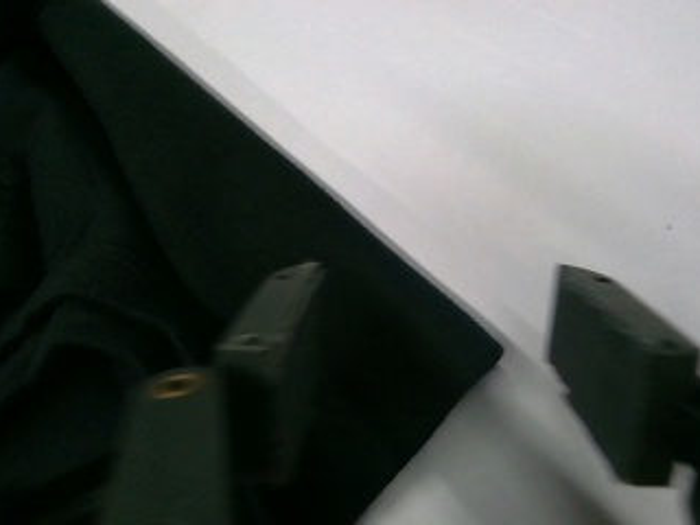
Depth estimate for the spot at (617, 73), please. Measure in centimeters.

14.0 cm

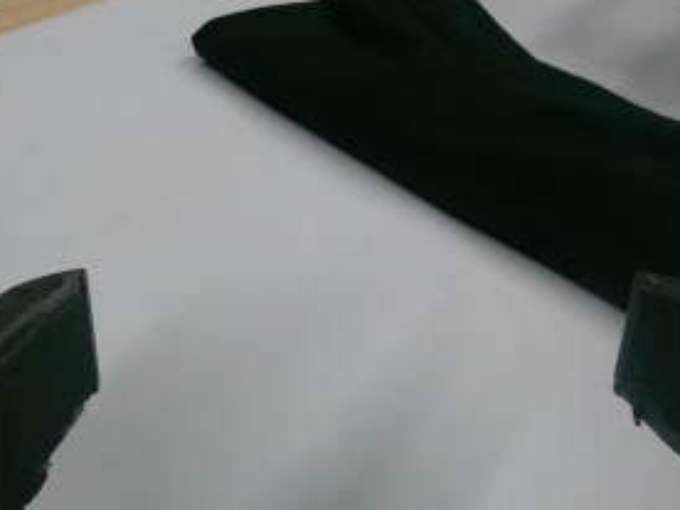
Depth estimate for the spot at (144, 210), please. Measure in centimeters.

24.3 cm

